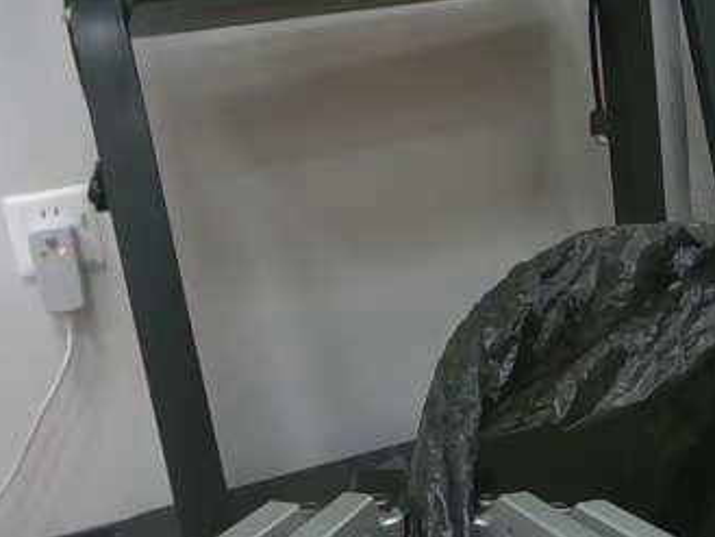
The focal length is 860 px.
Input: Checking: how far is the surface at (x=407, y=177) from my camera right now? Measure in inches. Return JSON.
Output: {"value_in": 39}
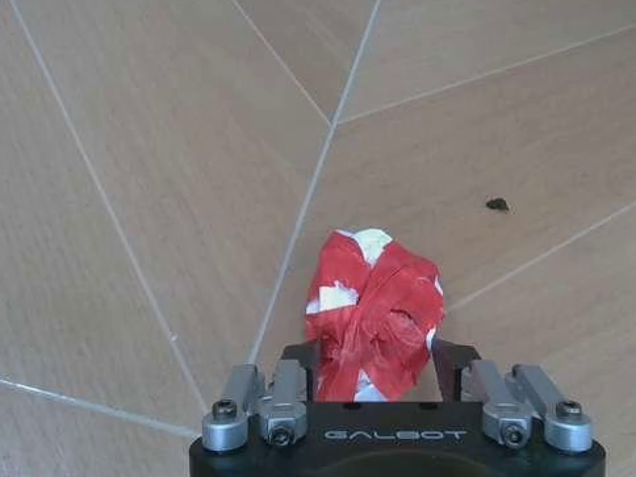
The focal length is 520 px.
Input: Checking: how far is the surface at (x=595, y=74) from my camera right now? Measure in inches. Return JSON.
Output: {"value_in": 16}
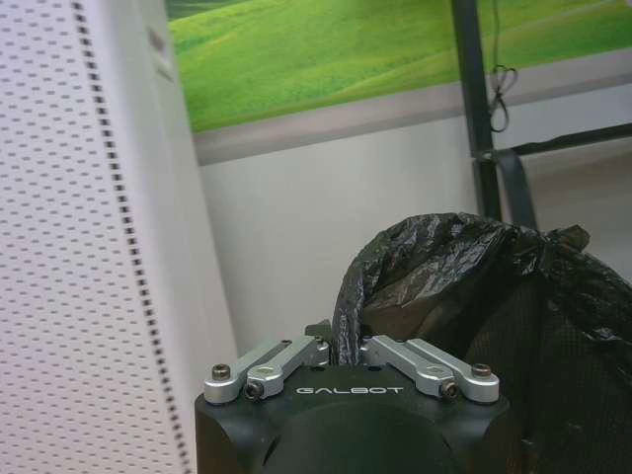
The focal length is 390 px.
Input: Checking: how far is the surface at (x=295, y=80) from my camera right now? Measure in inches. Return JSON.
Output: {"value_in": 39}
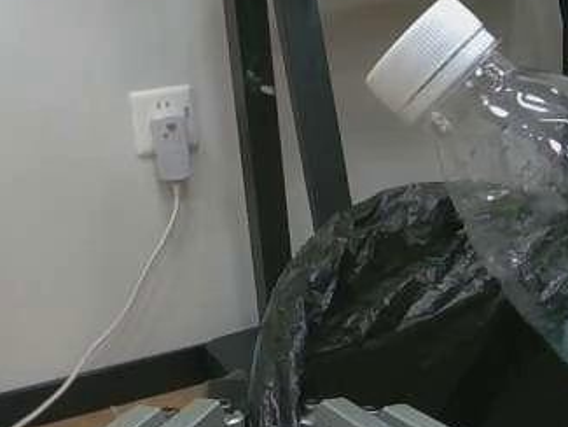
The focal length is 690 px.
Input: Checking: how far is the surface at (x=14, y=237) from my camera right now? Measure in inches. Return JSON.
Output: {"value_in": 35}
